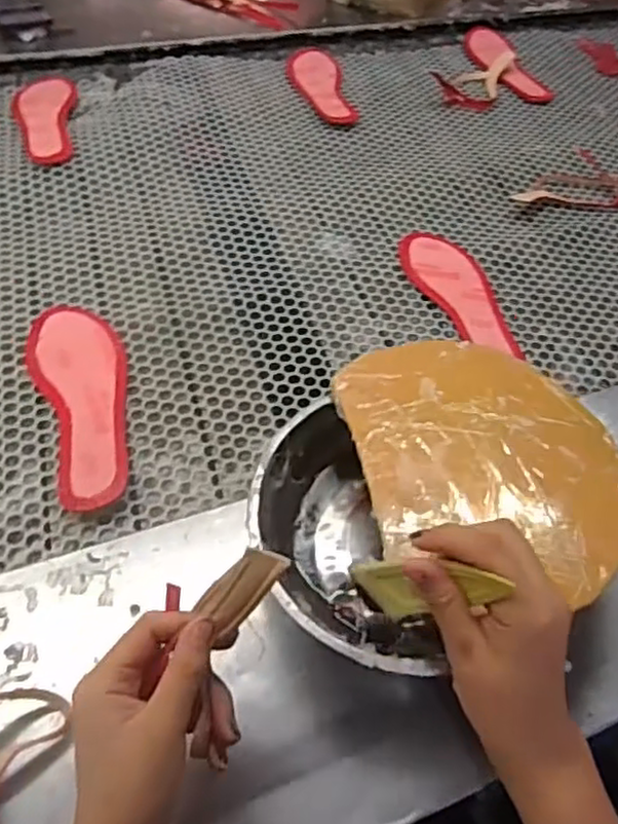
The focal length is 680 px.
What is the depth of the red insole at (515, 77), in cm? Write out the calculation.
Edge pixels: (469, 30), (543, 105)
Physical size ≈ 17.6 cm
Apparent size = √((543 - 469)² + (105 - 30)²) = 105 px
Depth = focal length · physical size / apparent size = 680 · 17.6 / 105 = 114.0 cm
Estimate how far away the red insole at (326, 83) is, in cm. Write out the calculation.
Edge pixels: (295, 52), (356, 123)
Physical size ≈ 14.4 cm
Apparent size = √((356 - 295)² + (123 - 52)²) = 94 px
Depth = focal length · physical size / apparent size = 680 · 14.4 / 94 = 104.2 cm
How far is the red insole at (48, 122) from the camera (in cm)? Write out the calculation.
Edge pixels: (45, 78), (45, 166)
Physical size ≈ 12.0 cm
Apparent size = 166 - 78 = 88 px
Depth = focal length · physical size / apparent size = 680 · 12.0 / 88 = 92.7 cm
